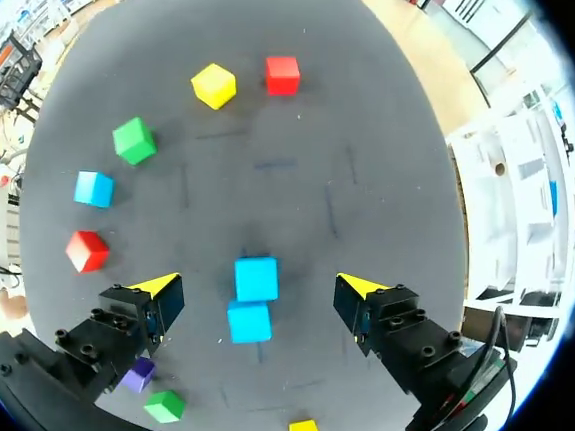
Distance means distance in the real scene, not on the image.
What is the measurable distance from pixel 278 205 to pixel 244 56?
0.185 m

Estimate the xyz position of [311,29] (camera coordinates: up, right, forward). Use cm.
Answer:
(26.2, 4.3, 21.3)

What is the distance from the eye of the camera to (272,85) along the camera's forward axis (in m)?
0.183

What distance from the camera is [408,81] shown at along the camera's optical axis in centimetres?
22.8

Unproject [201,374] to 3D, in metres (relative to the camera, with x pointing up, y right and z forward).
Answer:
(-0.162, -0.080, 0.154)

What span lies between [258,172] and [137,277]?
0.506ft

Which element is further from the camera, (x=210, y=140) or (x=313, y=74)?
(x=313, y=74)

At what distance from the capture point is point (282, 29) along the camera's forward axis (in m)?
0.206

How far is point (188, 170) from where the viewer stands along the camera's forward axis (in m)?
0.176

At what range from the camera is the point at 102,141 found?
0.536 ft

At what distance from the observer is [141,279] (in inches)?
6.23

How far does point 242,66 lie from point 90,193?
0.211 meters

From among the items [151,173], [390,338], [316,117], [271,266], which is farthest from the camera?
[316,117]

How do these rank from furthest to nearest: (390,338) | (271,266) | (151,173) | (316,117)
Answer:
1. (316,117)
2. (151,173)
3. (271,266)
4. (390,338)

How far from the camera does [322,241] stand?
0.607 feet

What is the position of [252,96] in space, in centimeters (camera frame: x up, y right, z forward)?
(12.3, -3.4, 19.2)

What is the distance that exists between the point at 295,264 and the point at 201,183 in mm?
109

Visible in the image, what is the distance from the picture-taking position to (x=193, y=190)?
174 millimetres

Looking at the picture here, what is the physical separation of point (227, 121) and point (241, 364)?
9.32 inches

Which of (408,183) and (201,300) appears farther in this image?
(408,183)

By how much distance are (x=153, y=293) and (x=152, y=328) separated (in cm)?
1.5

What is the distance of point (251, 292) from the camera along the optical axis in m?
0.144
